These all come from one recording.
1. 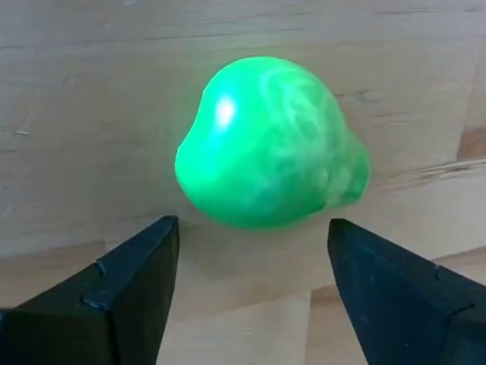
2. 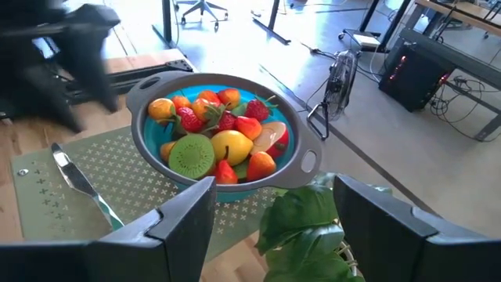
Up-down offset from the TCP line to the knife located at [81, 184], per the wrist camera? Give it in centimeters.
The knife located at [81, 184] is 9.3 centimetres down.

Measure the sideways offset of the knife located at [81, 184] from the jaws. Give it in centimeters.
Something like 21.2 centimetres left.

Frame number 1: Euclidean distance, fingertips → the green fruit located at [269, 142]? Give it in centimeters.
Roughly 4.0 centimetres.

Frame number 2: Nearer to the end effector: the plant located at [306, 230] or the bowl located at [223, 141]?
Closer one's the plant.

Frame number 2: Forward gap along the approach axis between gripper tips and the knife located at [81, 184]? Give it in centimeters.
15.8 centimetres more.

